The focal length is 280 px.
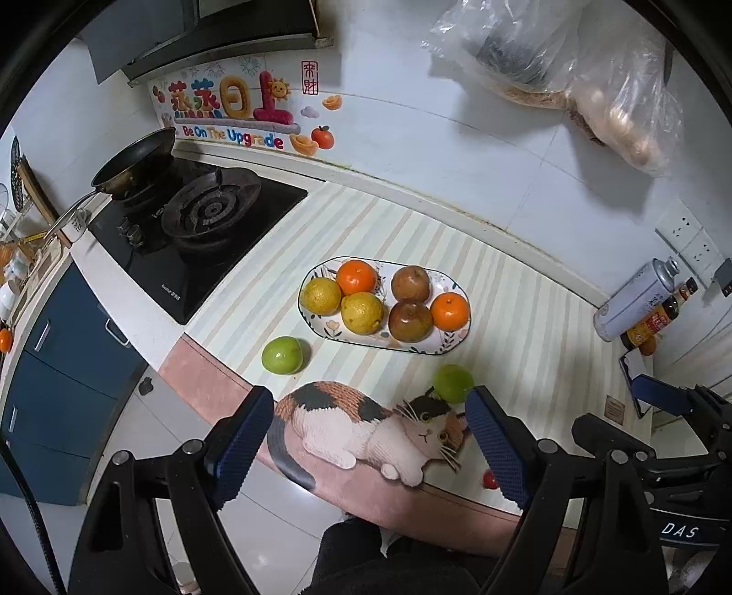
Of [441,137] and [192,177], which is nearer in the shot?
[441,137]

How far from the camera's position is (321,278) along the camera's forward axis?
41.7 cm

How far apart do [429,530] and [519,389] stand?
26.6 cm

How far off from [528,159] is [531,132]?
53 millimetres

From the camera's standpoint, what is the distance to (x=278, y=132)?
1.898 feet

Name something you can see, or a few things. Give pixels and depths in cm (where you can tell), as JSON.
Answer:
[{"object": "plate", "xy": [450, 343], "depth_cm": 41.9}, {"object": "orange", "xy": [450, 311], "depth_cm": 40.9}, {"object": "black stove", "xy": [210, 215], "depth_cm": 54.0}, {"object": "cat mat", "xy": [366, 423], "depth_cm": 37.6}, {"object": "pan", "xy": [135, 159]}]

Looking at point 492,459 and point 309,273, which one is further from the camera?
point 309,273

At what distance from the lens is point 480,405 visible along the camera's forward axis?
0.327 feet

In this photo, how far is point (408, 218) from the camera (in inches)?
22.94

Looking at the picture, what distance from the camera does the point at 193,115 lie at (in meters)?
0.61

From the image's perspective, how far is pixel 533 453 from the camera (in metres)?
0.07

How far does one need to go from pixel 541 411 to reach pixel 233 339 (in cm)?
53.2

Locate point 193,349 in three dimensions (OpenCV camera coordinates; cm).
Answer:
(-29.6, 6.6, 40.8)

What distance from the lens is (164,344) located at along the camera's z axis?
40.7cm

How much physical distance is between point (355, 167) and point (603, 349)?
0.70 m

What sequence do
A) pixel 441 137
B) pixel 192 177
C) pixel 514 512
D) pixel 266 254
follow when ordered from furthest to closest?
pixel 192 177
pixel 266 254
pixel 441 137
pixel 514 512

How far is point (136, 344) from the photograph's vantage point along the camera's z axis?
0.40 metres

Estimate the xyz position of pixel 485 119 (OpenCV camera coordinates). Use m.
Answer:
(0.197, -0.321, 0.362)
